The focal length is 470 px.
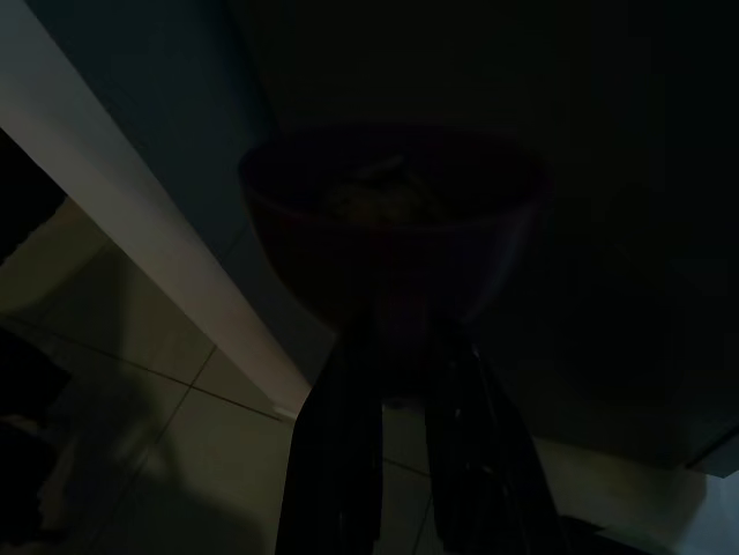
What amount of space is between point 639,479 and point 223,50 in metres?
0.871

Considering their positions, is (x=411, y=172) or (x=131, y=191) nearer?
(x=411, y=172)

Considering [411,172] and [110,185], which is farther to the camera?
[110,185]

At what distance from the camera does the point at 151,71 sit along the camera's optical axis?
11.67 inches

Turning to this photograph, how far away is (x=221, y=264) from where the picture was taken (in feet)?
1.344

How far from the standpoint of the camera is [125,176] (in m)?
0.334

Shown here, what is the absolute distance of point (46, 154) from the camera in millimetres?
348

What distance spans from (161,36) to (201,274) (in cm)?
21.4

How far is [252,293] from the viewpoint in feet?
1.524

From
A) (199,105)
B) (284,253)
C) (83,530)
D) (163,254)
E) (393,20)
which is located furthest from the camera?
(83,530)

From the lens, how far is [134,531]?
878 millimetres

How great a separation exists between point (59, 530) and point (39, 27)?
1.013 meters

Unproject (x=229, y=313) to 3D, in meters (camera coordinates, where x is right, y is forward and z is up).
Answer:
(-0.163, 0.514, -0.044)

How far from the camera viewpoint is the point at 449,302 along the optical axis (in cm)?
10.5

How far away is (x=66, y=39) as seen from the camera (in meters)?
0.249

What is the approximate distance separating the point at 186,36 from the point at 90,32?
0.066m

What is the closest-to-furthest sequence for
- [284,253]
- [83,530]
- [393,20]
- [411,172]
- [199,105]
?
1. [284,253]
2. [411,172]
3. [393,20]
4. [199,105]
5. [83,530]

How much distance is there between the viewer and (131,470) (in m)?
0.953

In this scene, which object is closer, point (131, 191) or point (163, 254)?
point (131, 191)

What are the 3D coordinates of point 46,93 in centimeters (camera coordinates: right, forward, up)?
(-20.0, 28.0, 10.9)

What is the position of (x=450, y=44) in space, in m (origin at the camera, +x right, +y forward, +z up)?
(0.044, 0.274, 0.135)

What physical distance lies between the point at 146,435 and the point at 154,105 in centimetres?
89.8

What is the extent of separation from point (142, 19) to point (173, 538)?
0.898 metres
